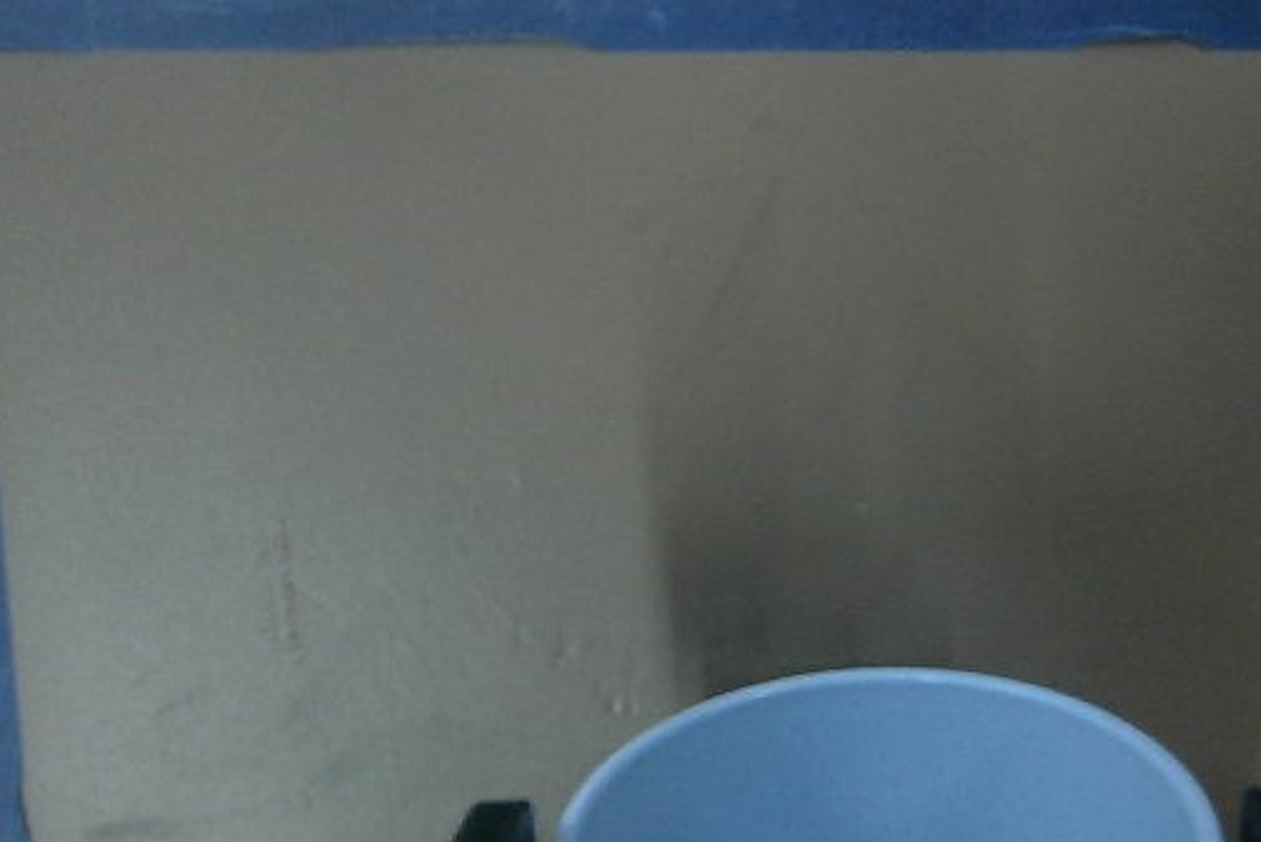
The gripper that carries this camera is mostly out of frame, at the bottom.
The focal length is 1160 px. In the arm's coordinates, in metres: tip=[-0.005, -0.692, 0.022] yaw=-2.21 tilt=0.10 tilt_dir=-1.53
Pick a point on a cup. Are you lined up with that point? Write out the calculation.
Cup: at (835, 835)
Where the gripper would land: (874, 803)
Gap right in the image ≈ -0.006 m
Gap up in the image ≈ -0.004 m
Image right, in the arm's axes = (cos(yaw), sin(yaw)) = (cos(-2.21), sin(-2.21)) = (-0.597, -0.803)
Image up, in the arm's axes = (-sin(yaw), cos(yaw)) = (0.803, -0.597)
Move = gap right × image right + gap up × image up = -0.006 × (-0.597, -0.803) + (-0.004) × (0.803, -0.597) = (0.000, 0.007) m
Goal = tip + move = (-0.005, -0.692) + (0.000, 0.007) = (-0.005, -0.685) m
Distance to move = √(0.000² + 0.007²) = 0.007 m
Lined up (within 0.02 m)? 0.007 < 0.02, so yes
